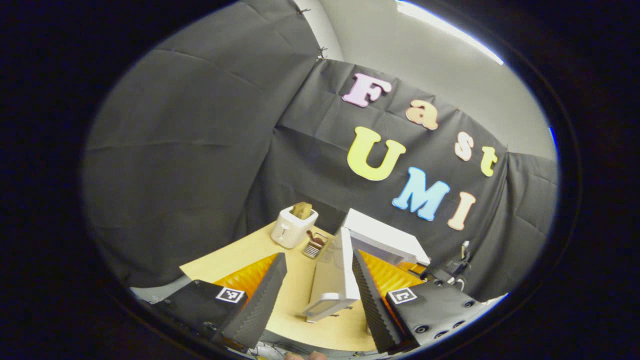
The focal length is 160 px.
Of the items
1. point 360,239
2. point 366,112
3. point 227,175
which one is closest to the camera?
point 360,239

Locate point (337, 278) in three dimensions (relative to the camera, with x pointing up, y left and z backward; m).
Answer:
(-0.278, -0.039, -0.350)

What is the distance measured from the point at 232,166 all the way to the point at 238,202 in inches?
12.43

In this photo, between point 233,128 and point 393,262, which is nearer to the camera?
point 393,262

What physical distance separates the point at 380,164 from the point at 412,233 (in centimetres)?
62.8

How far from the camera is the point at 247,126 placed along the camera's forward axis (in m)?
0.77

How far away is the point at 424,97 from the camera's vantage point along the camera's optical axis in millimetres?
849

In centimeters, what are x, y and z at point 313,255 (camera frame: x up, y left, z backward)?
(-38.6, 4.0, -69.3)

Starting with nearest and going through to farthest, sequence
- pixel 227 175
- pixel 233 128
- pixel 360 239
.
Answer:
pixel 360 239 → pixel 233 128 → pixel 227 175

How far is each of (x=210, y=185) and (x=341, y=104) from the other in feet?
3.35

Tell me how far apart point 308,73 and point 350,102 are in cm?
41.4

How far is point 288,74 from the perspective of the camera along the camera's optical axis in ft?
2.55

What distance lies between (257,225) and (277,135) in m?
0.78

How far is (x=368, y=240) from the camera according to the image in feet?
1.89

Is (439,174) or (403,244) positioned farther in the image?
(439,174)

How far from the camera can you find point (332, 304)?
10.75 inches

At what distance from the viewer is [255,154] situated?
3.059 feet

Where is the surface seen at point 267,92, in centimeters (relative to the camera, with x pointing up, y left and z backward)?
(60.2, 31.6, -73.9)

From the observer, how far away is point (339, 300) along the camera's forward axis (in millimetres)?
262

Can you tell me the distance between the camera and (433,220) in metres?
0.94

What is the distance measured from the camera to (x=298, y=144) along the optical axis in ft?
3.37

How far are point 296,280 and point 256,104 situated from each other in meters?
0.99

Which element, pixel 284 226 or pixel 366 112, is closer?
pixel 284 226
